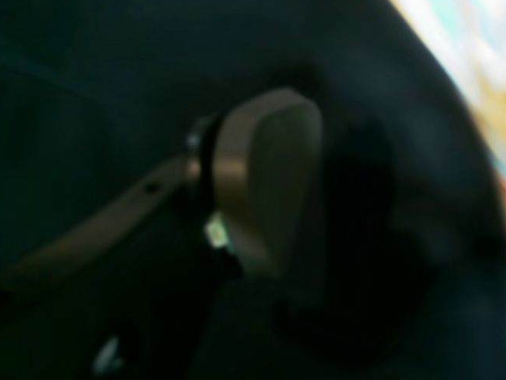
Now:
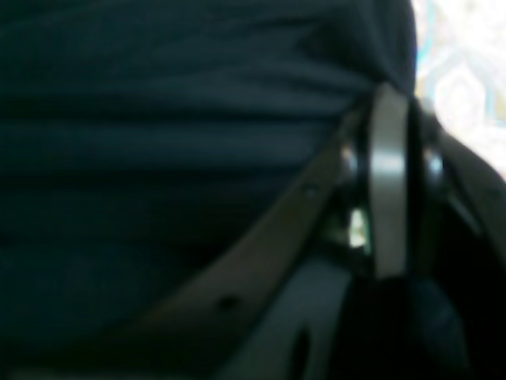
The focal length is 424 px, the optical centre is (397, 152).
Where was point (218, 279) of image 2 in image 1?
on the gripper
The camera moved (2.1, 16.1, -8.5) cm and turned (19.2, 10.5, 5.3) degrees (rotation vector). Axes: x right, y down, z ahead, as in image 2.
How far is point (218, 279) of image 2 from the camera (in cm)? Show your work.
Match in image 1: it moves with the camera, so can't triangulate
Depth by eye ≈ 6.2 cm
